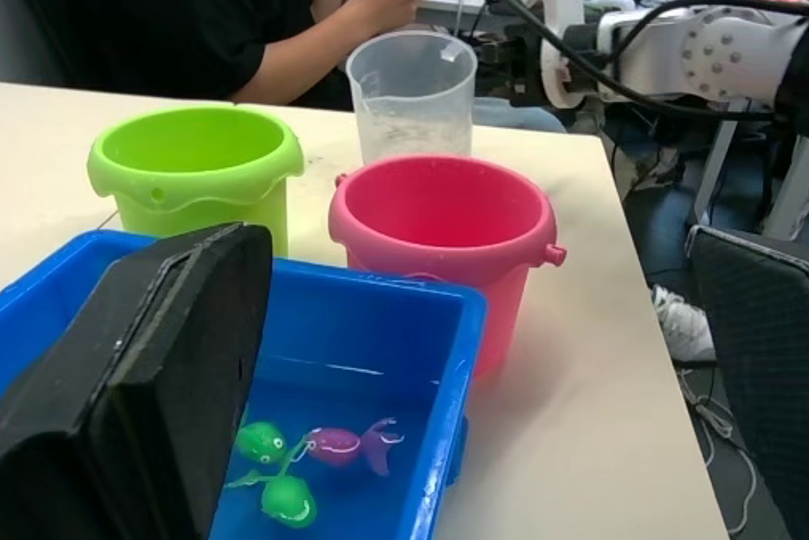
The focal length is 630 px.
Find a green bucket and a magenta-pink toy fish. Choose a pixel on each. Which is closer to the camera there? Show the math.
Green bucket: pixel (230, 182), depth ≈ 32.3 cm
Magenta-pink toy fish: pixel (336, 446), depth ≈ 26.4 cm
Comparison: 26.4 < 32.3
Answer: magenta-pink toy fish
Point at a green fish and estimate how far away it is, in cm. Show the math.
Location: (261, 445)
Opposite edges: (255, 461), (268, 423)
Size in pixels = sqrt((268 - 255)^2 + (461 - 423)^2) = 40 px
Physical size ≈ 1.6 cm
Distance from the camera = focal length * physical size / size in pixels = 630 * 1.6 / 40 = 25.2 cm
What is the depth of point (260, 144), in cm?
39.2
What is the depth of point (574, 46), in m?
0.407
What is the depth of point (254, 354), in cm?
9.0
